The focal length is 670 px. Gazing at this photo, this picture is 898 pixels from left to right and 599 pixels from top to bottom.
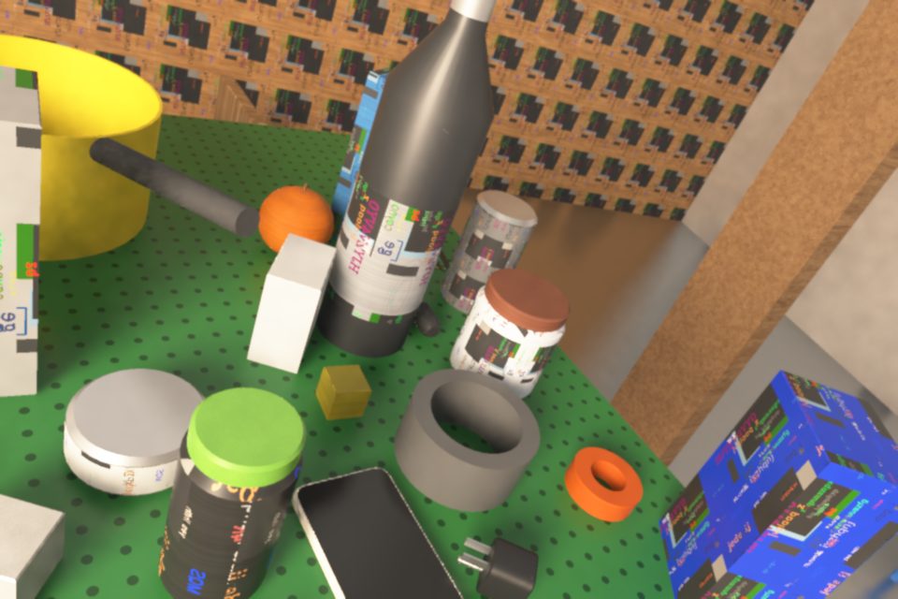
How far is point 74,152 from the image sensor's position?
0.518 meters

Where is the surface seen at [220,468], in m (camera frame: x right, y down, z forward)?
(-0.107, 0.079, 0.313)

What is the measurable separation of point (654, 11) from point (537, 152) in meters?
0.814

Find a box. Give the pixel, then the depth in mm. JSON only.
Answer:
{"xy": [291, 302], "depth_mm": 517}

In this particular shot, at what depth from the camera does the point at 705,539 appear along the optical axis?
1.598 feet

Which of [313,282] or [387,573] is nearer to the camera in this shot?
[387,573]

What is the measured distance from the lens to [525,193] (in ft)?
11.389

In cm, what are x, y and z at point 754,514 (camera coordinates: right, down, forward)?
(20.2, 14.2, 44.4)

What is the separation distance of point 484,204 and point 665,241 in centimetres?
320.5

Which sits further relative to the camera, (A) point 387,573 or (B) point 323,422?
(B) point 323,422

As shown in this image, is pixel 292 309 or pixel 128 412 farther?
pixel 292 309

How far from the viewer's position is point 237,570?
356mm

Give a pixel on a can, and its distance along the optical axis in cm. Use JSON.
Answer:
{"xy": [487, 245], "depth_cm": 67.0}

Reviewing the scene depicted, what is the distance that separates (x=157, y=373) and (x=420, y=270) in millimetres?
218

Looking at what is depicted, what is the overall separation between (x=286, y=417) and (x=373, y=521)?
0.143 meters

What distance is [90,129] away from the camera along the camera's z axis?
68.2 cm

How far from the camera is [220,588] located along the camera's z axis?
14.22 inches

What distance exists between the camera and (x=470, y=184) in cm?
331.6

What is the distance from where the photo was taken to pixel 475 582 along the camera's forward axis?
0.453 metres
